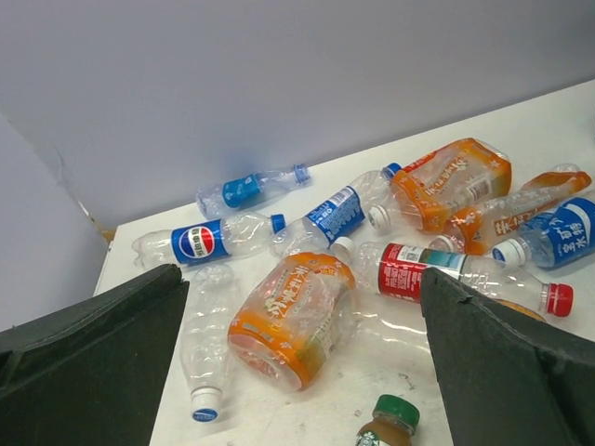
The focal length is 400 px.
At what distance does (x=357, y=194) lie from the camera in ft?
1.848

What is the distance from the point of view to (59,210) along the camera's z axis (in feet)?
2.263

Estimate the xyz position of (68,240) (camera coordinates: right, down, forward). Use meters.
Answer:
(-0.385, 0.029, 0.688)

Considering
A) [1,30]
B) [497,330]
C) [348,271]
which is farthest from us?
[1,30]

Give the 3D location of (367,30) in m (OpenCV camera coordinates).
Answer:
(0.108, -0.294, 0.610)

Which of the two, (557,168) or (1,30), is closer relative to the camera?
(557,168)

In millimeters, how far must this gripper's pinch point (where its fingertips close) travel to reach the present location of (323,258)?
329

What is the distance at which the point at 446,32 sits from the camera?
62.5 centimetres

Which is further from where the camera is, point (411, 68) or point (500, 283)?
point (411, 68)

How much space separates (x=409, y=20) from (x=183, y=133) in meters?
0.403

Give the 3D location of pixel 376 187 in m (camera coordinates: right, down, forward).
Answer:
(0.115, -0.051, 0.577)

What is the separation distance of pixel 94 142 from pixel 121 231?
17.3cm

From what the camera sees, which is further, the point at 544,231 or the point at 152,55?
the point at 152,55

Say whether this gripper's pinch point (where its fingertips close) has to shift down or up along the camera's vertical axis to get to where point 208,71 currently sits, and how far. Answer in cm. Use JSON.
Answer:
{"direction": "up", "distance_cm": 25.2}

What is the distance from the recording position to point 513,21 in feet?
2.058

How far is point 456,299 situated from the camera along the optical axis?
11.0 centimetres

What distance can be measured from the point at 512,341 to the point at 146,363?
96mm

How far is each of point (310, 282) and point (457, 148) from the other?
0.970 ft

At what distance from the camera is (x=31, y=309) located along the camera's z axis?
0.569 meters

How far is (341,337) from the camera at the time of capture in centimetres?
44.0

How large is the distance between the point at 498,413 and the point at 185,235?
56.0 centimetres

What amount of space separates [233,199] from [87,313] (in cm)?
58.6

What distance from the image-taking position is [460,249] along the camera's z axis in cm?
48.1

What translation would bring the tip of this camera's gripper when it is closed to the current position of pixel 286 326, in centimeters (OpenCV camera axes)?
(-1.2, 9.1, 27.6)

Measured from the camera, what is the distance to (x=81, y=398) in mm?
85

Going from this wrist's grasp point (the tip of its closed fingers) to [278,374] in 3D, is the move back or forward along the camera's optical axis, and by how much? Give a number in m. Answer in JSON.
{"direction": "forward", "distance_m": 0.259}

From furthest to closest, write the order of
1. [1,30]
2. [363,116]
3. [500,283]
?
[363,116] → [1,30] → [500,283]
